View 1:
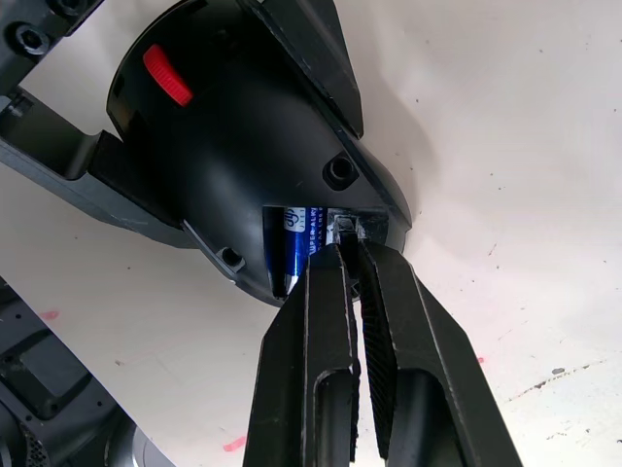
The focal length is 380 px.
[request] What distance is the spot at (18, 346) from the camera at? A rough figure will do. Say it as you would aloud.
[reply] thirty centimetres
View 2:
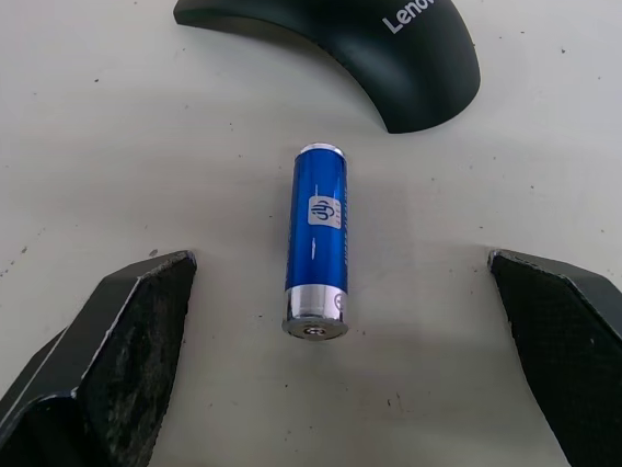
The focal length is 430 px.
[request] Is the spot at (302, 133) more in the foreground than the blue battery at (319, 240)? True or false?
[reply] false
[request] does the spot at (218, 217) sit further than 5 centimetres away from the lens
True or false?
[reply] true
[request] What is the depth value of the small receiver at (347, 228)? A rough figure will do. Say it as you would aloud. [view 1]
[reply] eleven centimetres
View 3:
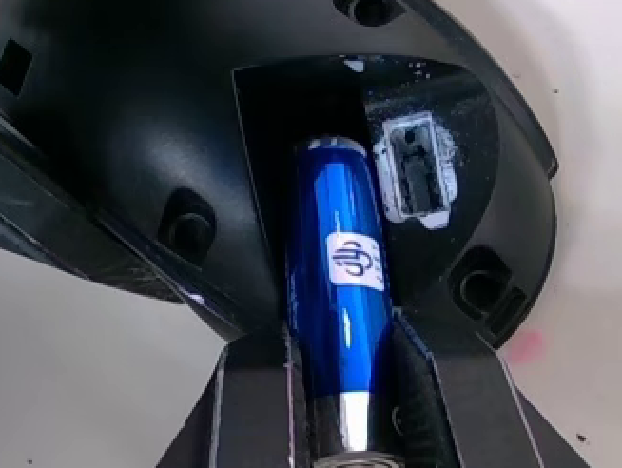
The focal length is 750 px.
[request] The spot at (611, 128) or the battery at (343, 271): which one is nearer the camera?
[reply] the battery at (343, 271)
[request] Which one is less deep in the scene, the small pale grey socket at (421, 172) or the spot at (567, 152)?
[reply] the small pale grey socket at (421, 172)
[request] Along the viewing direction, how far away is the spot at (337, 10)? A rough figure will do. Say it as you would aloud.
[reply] eleven centimetres
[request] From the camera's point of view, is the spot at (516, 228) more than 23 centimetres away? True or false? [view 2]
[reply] false
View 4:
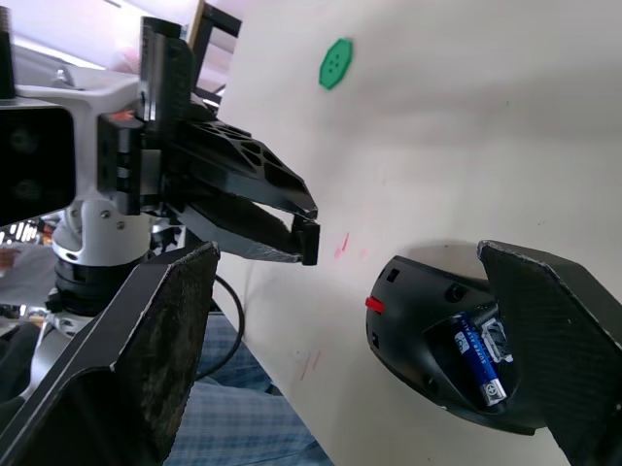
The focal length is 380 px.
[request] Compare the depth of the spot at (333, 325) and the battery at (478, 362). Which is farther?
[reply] the spot at (333, 325)
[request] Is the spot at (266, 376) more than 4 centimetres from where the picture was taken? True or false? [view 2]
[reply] true
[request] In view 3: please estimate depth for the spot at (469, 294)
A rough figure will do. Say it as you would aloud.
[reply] eleven centimetres
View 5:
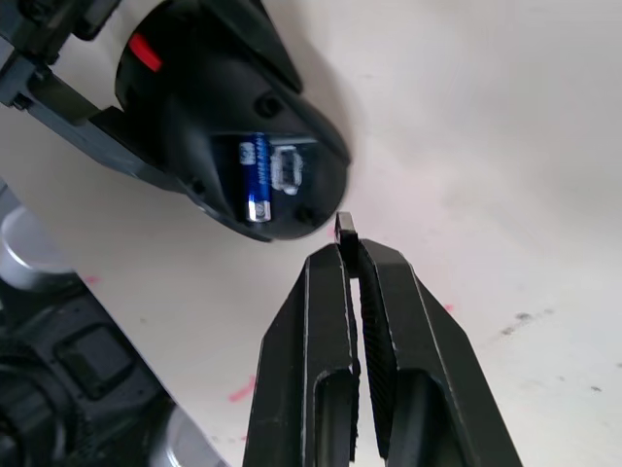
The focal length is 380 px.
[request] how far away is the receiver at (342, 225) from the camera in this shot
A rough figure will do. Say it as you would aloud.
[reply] eleven centimetres
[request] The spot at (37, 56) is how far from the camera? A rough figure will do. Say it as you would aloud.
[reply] twelve centimetres
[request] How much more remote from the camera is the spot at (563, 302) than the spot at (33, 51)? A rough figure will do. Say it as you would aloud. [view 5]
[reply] three centimetres
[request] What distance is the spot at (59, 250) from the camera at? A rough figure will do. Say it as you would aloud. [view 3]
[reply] eleven centimetres
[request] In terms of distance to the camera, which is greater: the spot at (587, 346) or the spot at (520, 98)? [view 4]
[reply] the spot at (520, 98)
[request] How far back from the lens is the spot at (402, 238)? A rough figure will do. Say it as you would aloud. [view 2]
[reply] eleven centimetres
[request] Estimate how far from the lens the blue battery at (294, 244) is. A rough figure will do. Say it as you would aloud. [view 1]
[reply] twelve centimetres
